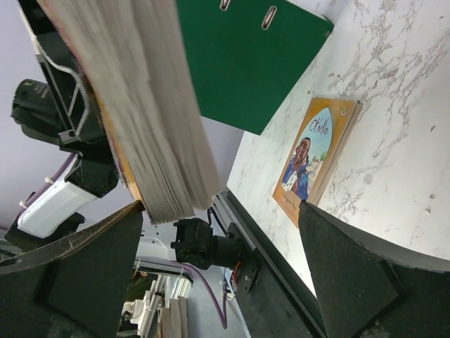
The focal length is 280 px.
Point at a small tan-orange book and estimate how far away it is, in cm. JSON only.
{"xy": [330, 119], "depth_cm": 41.5}
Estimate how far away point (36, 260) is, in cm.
7.4
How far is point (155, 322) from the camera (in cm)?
130.6
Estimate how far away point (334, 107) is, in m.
0.414
